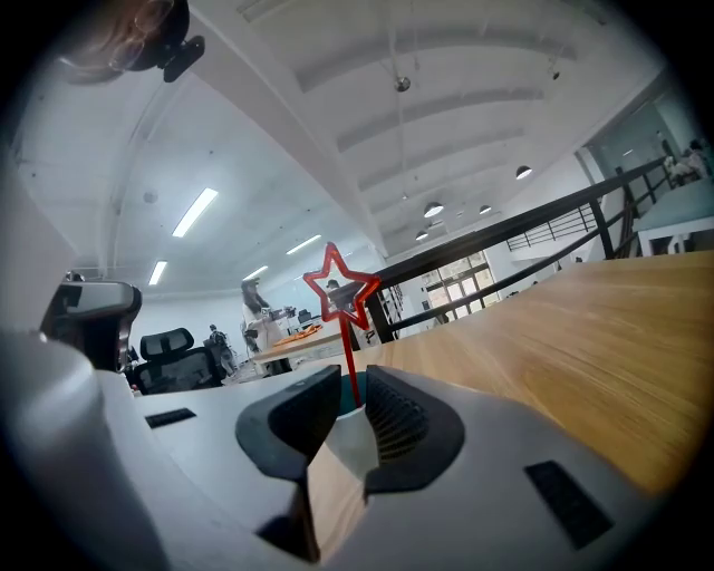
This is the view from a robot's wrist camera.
> Determine the distance from the spot at pixel x=247, y=216 to the red star at pixel x=338, y=293.
4.36 m
> Looking at this photo, what's the depth of the red star at pixel x=338, y=293?
0.81 m
> Work out how far the spot at pixel x=215, y=267 is from the camera's viewpoint.
5.18 m
> Judging by depth only, is the spot at pixel x=391, y=194 nearer to the viewer than the spot at pixel x=247, y=216? True or false?
False
> What's the depth of the spot at pixel x=433, y=229 in this frame?
7.02 m
> am i right that the spot at pixel x=444, y=199 is further from camera than the spot at pixel x=257, y=168
True or false?
True
> Distance of the spot at pixel x=257, y=168 relative to the spot at pixel x=391, y=194?
4.02 m
> What's the range from the camera to the spot at pixel x=403, y=133?
2.85 m
